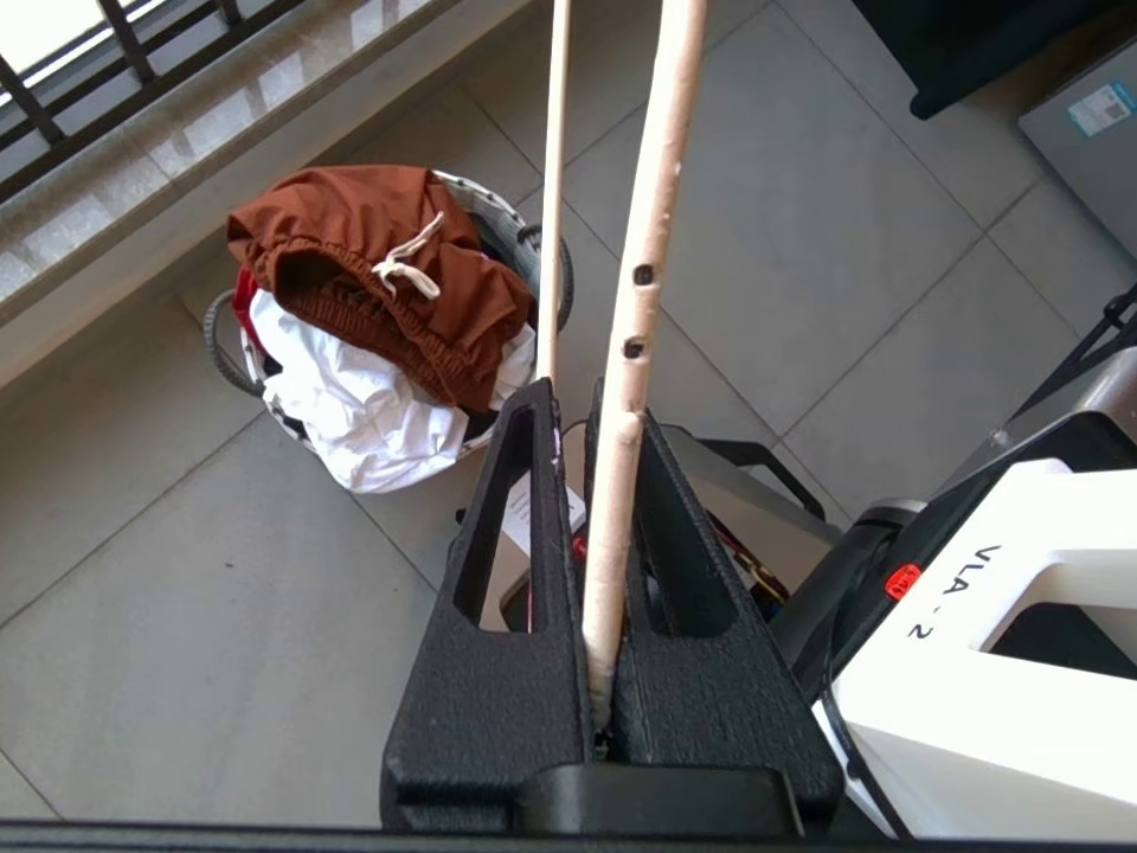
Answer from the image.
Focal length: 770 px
<question>Measured against the rust-brown garment at <315, 232>, does the laundry basket at <509, 238> sit left or right in the frame?</question>
<answer>right</answer>
<question>Is the 20cm opening of the gripper wide enough for the rust-brown garment at <315, 232>? (yes/no)</question>
<answer>no</answer>
<question>Which way does the laundry basket at <509, 238> have to go in the picture to reach the white cloth at <384, 434>? Up or down?</question>
<answer>down</answer>
<question>Should the white cloth at <384, 434> be slid right or left to be centred horizontally, assuming the camera doesn't move?</question>
<answer>right</answer>
<question>Which vertical direction in the frame gets the white cloth at <384, 434> over to the rust-brown garment at <315, 232>?</question>
<answer>up</answer>
